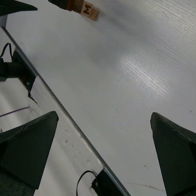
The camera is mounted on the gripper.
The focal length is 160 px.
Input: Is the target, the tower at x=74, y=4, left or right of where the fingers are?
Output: left
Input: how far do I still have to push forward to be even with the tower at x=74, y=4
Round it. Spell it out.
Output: thirty centimetres
